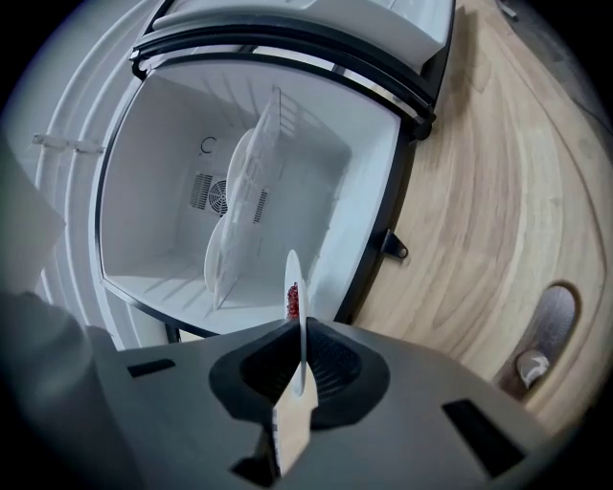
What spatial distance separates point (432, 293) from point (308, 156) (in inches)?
14.34

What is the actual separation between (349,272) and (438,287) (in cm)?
10.5

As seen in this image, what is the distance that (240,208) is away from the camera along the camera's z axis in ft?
0.688

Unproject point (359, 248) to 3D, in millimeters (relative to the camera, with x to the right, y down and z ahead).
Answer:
(69, 1, 180)

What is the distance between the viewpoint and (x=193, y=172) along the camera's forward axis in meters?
0.297

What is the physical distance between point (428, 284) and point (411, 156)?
197 millimetres

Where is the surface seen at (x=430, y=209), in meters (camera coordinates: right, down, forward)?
(0.148, -0.046, 0.139)

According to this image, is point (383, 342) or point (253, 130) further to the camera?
point (253, 130)

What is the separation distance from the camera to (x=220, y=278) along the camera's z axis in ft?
0.658

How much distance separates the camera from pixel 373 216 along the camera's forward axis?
172 mm

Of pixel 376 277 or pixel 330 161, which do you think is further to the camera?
pixel 330 161

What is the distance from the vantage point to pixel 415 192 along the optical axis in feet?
0.546

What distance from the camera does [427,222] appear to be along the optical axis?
5.53 inches

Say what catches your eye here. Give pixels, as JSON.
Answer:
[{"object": "plate", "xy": [294, 279]}]

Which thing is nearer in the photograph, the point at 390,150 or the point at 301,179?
the point at 390,150

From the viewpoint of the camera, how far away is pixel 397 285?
16.4 centimetres

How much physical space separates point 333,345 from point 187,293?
0.270 m

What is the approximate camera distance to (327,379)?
7.7 centimetres
